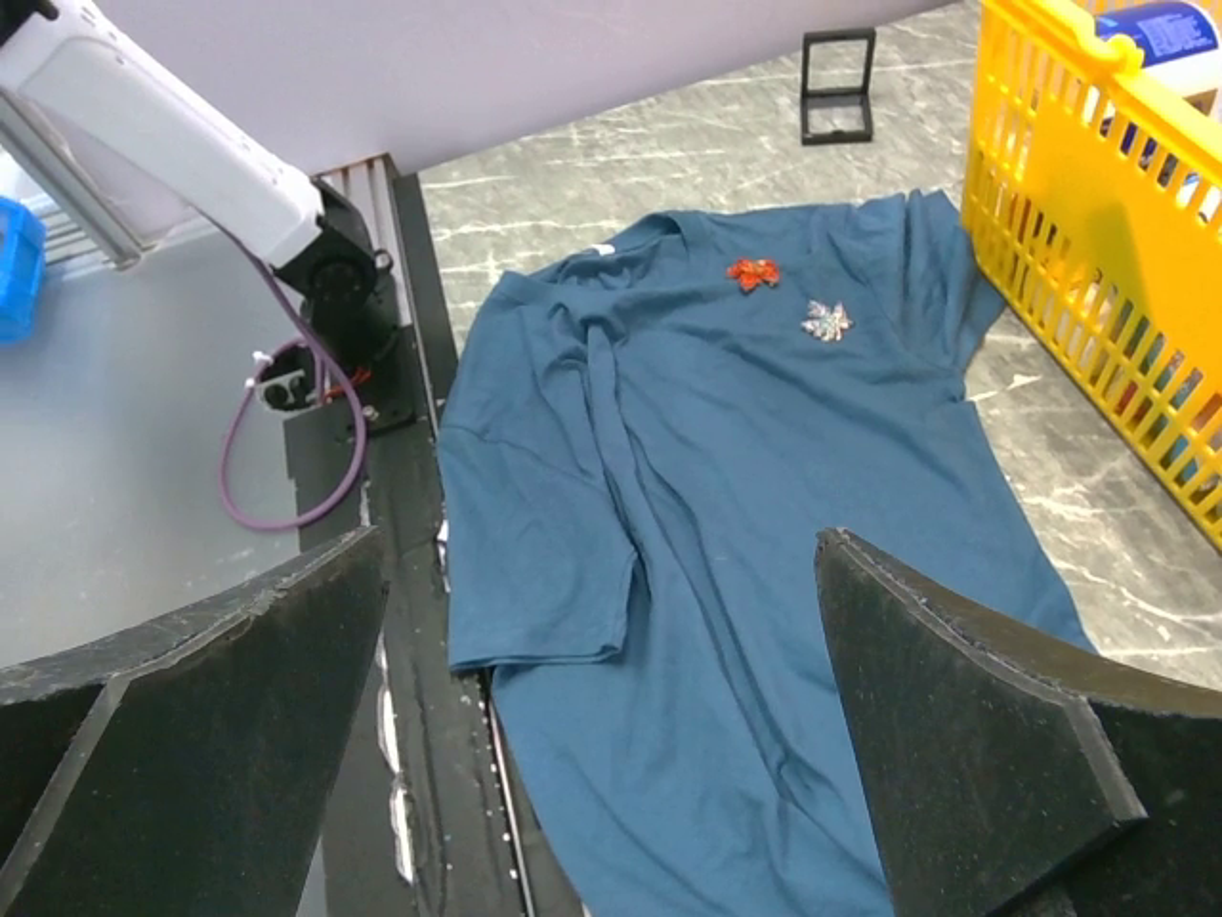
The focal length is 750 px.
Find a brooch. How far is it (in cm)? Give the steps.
Location: (753, 272)
Opposite edges: (728, 275), (778, 275)
Apparent size = 778 − 728 = 50 px
Real size ≈ 4.3 cm
Depth = focal length × real size / apparent size = 750 × 4.3 / 50 = 64.5 cm
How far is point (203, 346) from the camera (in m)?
0.722
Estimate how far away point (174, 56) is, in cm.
71.4
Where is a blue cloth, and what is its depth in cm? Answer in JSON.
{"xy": [655, 440], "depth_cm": 58.4}
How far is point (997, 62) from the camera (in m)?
0.494
